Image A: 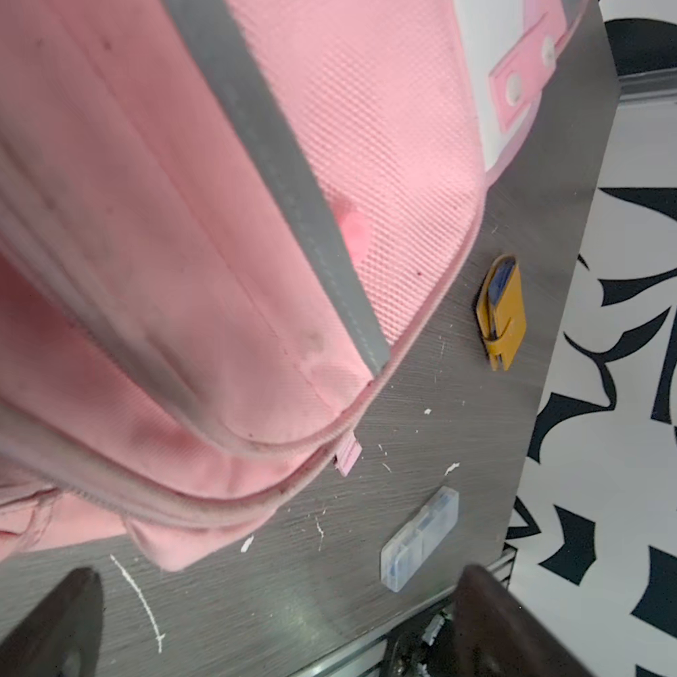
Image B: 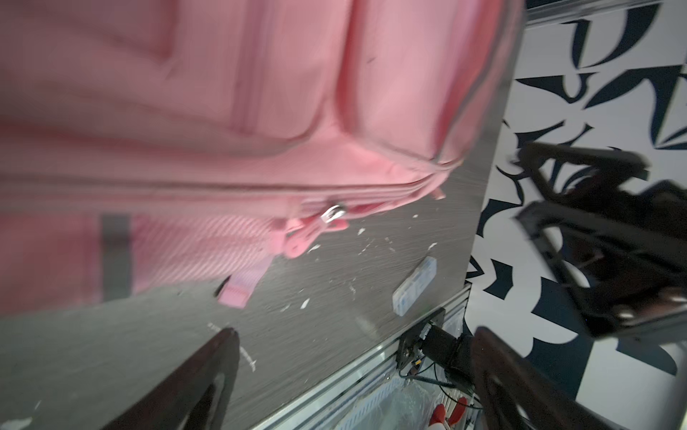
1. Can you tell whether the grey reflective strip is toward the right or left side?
Left
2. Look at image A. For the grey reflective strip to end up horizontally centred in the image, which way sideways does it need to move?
Right
